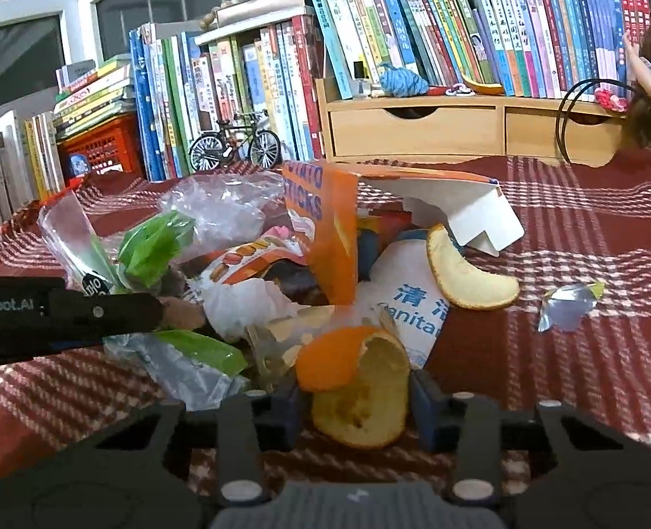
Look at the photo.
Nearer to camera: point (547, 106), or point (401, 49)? Point (547, 106).
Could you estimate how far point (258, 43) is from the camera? 56.0 cm.
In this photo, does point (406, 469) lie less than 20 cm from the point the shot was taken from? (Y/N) Y.
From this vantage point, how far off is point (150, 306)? 15.3 cm.
